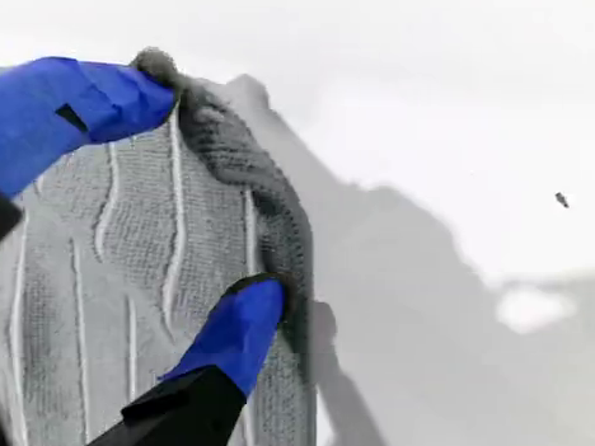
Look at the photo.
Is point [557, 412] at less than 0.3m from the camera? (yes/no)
Yes
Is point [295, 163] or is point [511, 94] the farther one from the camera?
point [295, 163]
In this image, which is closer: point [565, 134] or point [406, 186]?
point [565, 134]
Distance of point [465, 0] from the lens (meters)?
0.129
